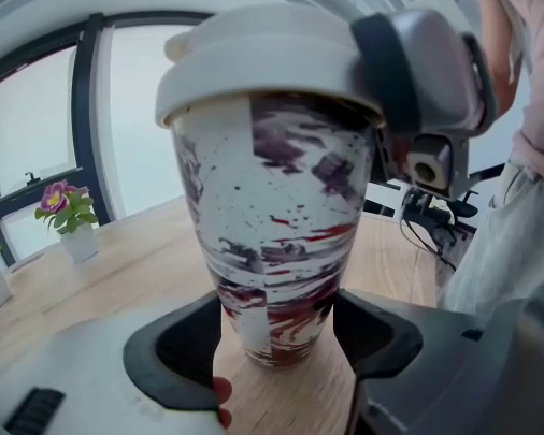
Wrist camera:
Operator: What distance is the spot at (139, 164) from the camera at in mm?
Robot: Roughly 723 millimeters.
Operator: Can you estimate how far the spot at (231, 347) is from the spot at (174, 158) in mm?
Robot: I'd say 978 millimeters.
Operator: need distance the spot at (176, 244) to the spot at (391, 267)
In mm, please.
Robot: They're about 363 millimeters apart.
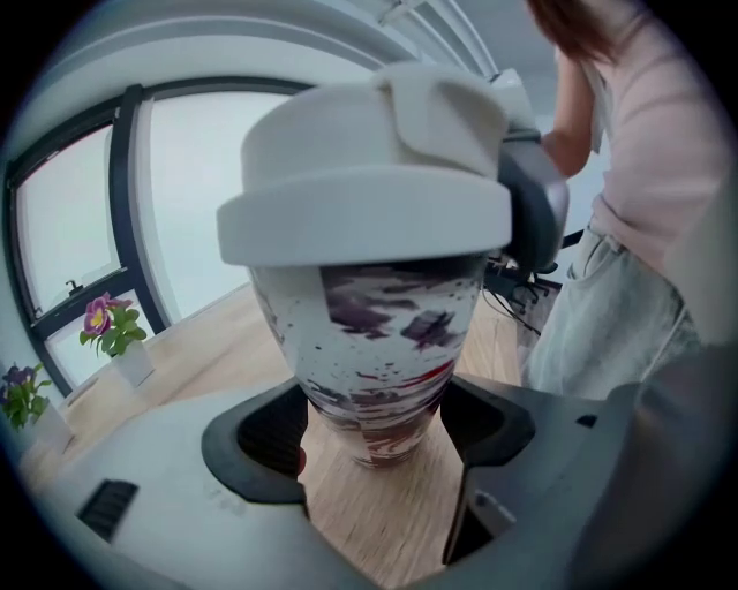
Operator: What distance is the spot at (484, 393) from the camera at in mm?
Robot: Roughly 68 millimeters.
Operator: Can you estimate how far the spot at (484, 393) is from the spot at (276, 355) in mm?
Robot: I'd say 255 millimeters.
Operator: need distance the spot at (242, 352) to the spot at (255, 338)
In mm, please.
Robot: They're about 36 millimeters apart.
